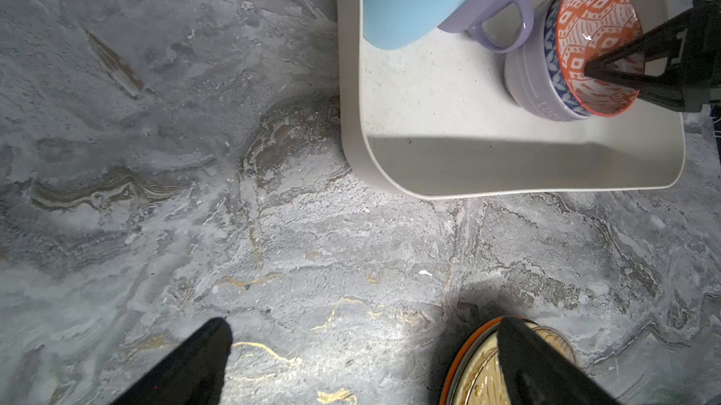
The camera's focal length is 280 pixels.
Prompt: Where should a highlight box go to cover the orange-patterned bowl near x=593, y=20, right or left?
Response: Right

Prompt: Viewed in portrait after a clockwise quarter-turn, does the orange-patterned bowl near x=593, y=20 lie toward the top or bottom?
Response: Bottom

